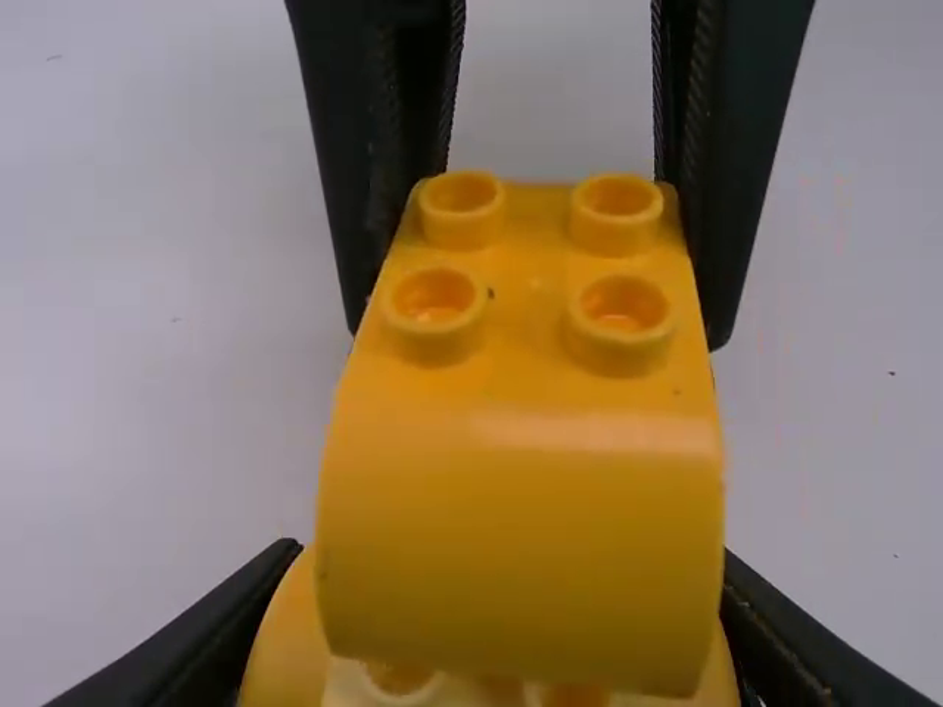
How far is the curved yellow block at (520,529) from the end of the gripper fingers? 0.054 meters in a straight line.
